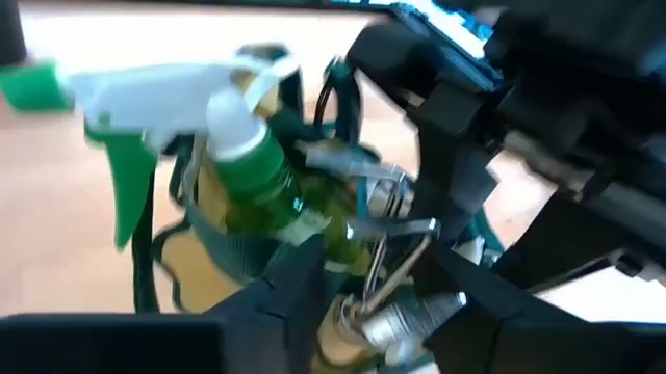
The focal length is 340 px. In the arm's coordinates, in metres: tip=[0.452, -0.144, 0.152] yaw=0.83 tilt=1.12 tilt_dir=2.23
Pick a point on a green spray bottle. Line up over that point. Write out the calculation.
Green spray bottle: at (245, 156)
Where the gripper would land: (367, 249)
Error right in the image ≈ -0.045 m
Error up in the image ≈ 0.025 m
Image right, in the arm's axes = (cos(yaw), sin(yaw)) = (cos(0.83), sin(0.83)) = (0.675, 0.738)
Image up, in the arm's axes = (-sin(yaw), cos(yaw)) = (-0.738, 0.675)
Move = error right × image right + error up × image up = -0.045 × (0.675, 0.738) + 0.025 × (-0.738, 0.675) = (-0.049, -0.016) m
Target = tip + move = (0.452, -0.144) + (-0.049, -0.016) = (0.403, -0.160) m
Distance to move = √((-0.049)² + (-0.016)²) = 0.052 m
Lined up to begin with (within 0.02 m)? 0.052 ≥ 0.02, so no
